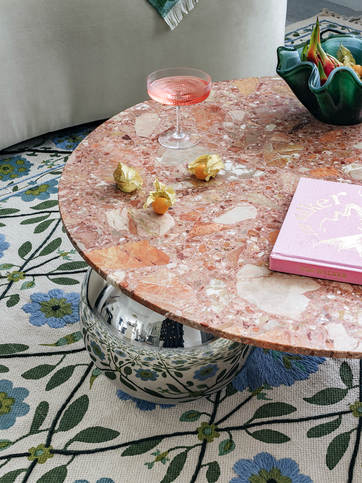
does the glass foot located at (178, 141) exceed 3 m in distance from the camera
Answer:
No
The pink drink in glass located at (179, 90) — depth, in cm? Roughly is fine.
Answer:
Around 119 cm
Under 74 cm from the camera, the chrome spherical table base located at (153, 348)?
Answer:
No
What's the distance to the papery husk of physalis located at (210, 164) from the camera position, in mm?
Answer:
Around 1083 mm
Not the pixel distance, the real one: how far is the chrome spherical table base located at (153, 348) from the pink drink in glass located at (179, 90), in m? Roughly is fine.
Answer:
Around 0.46 m
